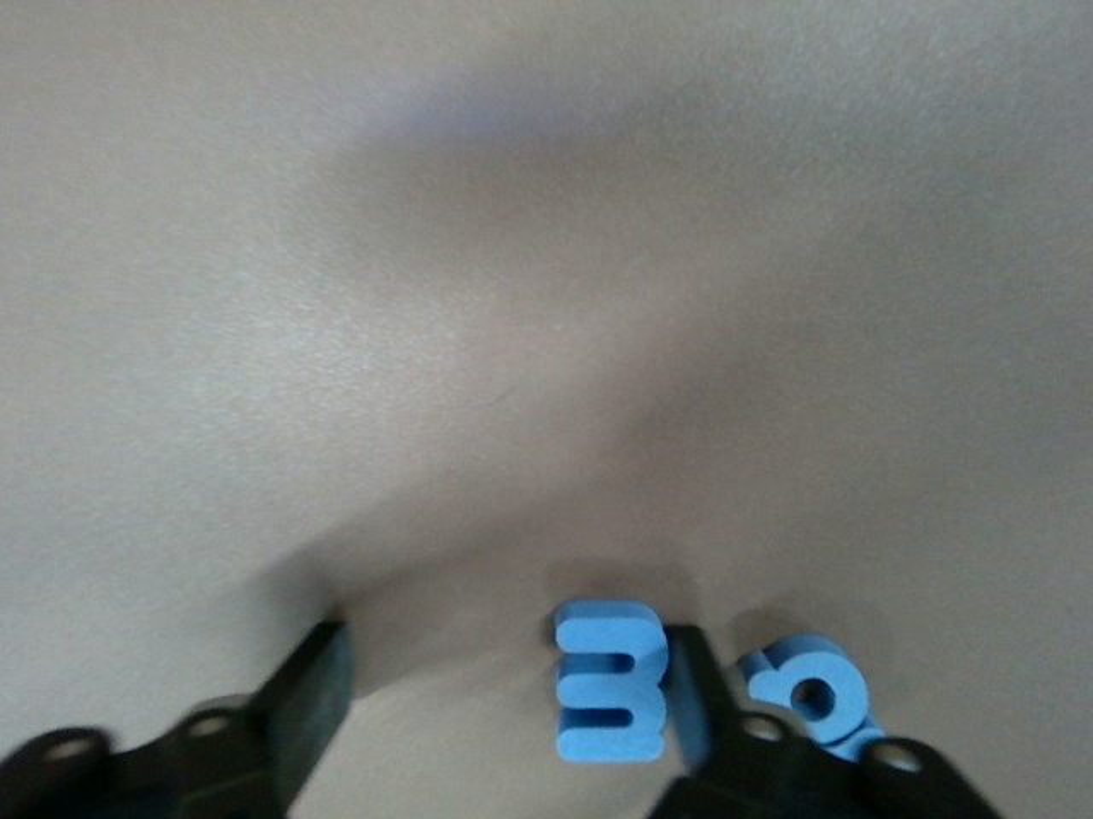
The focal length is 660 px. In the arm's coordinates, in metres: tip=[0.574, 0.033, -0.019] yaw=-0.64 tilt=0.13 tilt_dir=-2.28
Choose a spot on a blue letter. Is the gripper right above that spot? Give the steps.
Blue letter: pixel (607, 700)
Going straight down, the gripper lands at: (510, 666)
Error right in the picture: about 0.022 m
Error up in the picture: about 0.004 m
Picture right, in the arm's axes = (cos(yaw), sin(yaw)) = (cos(-0.64), sin(-0.64)) = (0.802, -0.597)
Picture up, in the arm's axes = (-sin(yaw), cos(yaw)) = (0.597, 0.802)
Move = error right * picture right + error up * picture up = 0.022 * (0.802, -0.597) + 0.004 * (0.597, 0.802) = (0.020, -0.010) m
New position = tip + move = (0.574, 0.033) + (0.020, -0.010) = (0.594, 0.023) m
Length of the move = sqrt(0.020^2 + (-0.010)^2) = 0.022 m
Lined up (within 0.02 m)? 0.022 >= 0.02, so no
